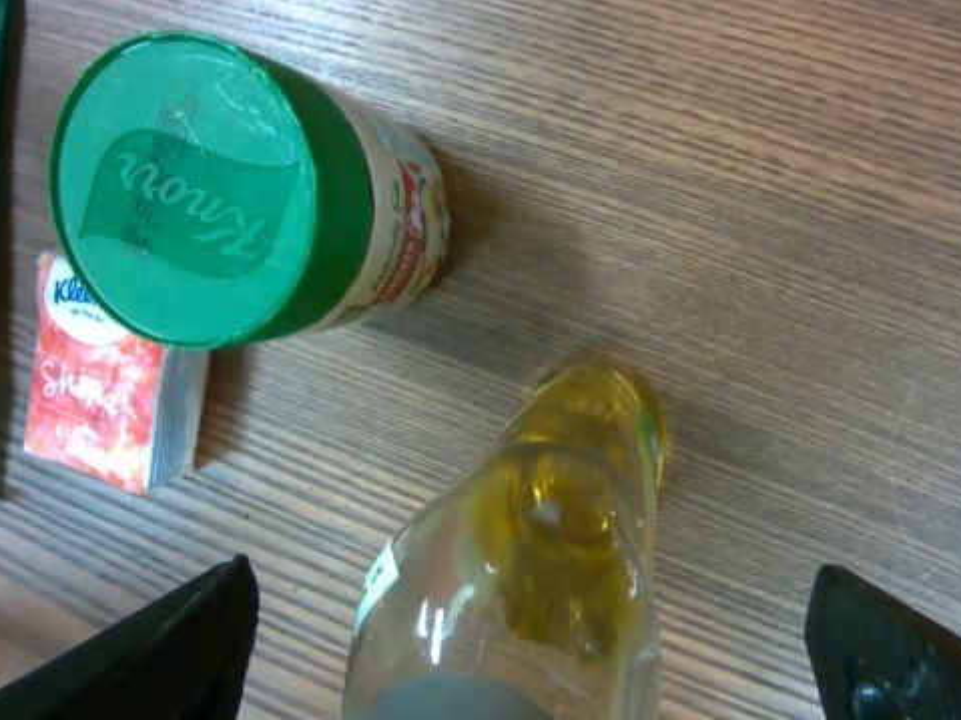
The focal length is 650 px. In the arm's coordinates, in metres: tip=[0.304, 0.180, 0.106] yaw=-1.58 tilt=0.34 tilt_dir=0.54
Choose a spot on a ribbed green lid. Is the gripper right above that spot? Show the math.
Ribbed green lid: pixel (209, 177)
Spot straight below the gripper: (598, 414)
Offset right in the image ≈ -0.074 m
Offset up in the image ≈ 0.065 m
Image right, in the arm's axes = (cos(yaw), sin(yaw)) = (cos(-1.58), sin(-1.58)) = (-0.009, -1.000)
Image up, in the arm's axes = (-sin(yaw), cos(yaw)) = (1.000, -0.009)
Move = offset right * image right + offset up * image up = -0.074 * (-0.009, -1.000) + 0.065 * (1.000, -0.009) = (0.066, 0.073) m
Goal = tip + move = (0.304, 0.180) + (0.066, 0.073) = (0.370, 0.253) m
Length of the move = sqrt(0.066^2 + 0.073^2) = 0.098 m
Lined up (within 0.02 m)? 0.098 >= 0.02, so no
